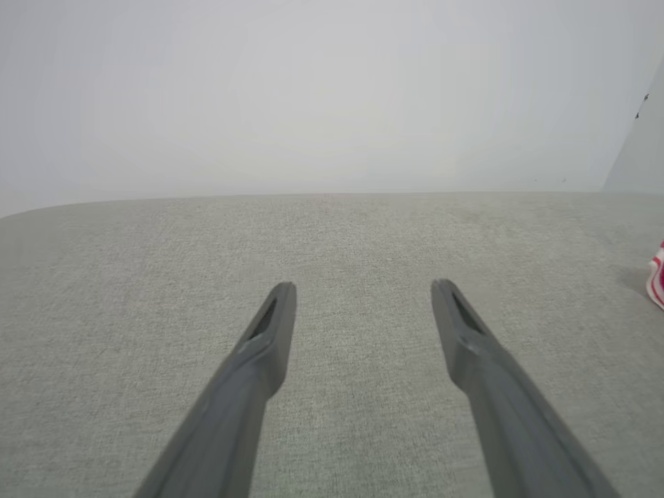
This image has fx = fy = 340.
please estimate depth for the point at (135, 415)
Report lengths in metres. It's about 0.194 metres away.
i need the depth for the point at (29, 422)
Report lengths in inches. I'd say 7.6 inches.
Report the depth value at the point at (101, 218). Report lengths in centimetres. Depth: 38.7 centimetres.
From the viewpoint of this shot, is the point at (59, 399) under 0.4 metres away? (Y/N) Y
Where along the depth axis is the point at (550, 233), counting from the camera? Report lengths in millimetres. I'd estimate 336 millimetres.
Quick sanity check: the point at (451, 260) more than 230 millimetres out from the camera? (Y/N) Y
